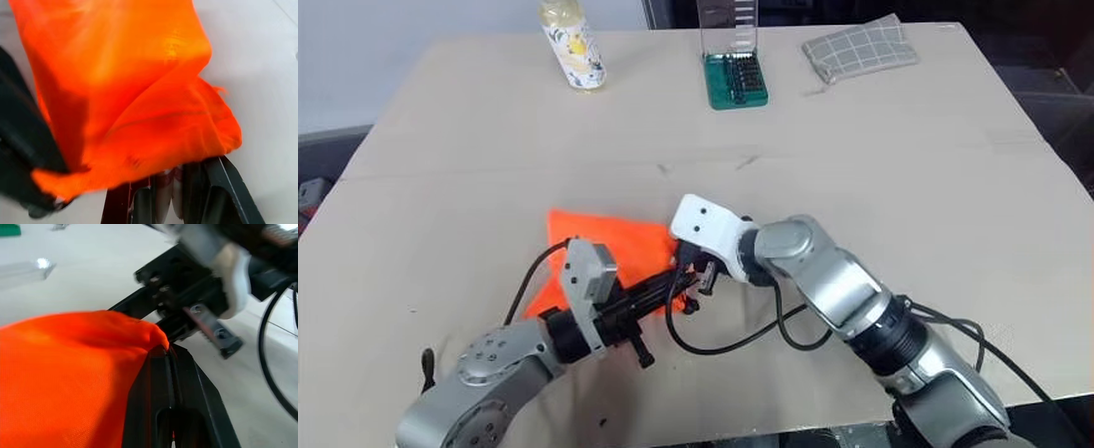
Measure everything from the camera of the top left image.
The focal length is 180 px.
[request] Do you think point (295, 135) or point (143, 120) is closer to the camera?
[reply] Point (143, 120)
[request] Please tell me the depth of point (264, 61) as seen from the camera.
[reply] 6.5 inches
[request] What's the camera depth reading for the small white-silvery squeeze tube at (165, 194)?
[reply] 2.7 inches
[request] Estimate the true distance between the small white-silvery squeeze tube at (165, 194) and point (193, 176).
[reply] 0.6 inches
